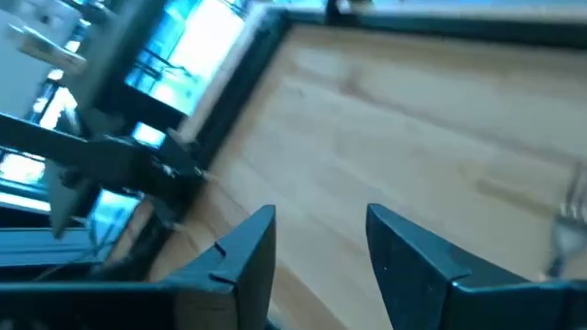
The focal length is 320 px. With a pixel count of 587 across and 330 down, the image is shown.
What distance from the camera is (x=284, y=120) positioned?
0.491m

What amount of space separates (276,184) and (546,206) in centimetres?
30.5

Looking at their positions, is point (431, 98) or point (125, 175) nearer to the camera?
point (431, 98)

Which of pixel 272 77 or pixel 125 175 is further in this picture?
pixel 272 77

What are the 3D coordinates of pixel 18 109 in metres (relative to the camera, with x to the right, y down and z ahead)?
(-2.020, -0.410, 2.290)

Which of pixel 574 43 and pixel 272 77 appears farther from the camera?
pixel 272 77

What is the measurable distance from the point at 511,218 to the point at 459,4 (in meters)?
0.248

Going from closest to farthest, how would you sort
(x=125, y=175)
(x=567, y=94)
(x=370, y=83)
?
1. (x=567, y=94)
2. (x=370, y=83)
3. (x=125, y=175)

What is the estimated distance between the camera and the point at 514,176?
26.7cm

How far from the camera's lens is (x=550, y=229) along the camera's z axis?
0.783 feet

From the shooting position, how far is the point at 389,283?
0.086 metres

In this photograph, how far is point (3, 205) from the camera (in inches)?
99.05

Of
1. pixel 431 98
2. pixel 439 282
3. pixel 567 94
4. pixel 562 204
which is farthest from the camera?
pixel 431 98

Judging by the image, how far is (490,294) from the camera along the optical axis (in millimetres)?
50

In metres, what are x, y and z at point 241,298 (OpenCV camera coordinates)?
(-0.010, 0.025, 0.059)

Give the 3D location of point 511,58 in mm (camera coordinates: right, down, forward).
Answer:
(213, -104, 302)

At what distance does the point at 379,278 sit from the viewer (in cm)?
9.4

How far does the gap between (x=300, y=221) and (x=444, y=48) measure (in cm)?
26.6

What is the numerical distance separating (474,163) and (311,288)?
0.701 feet

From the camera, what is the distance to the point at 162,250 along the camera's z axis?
0.578m

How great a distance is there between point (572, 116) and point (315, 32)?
37.5cm

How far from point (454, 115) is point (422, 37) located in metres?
0.121

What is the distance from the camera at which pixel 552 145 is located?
0.257 metres
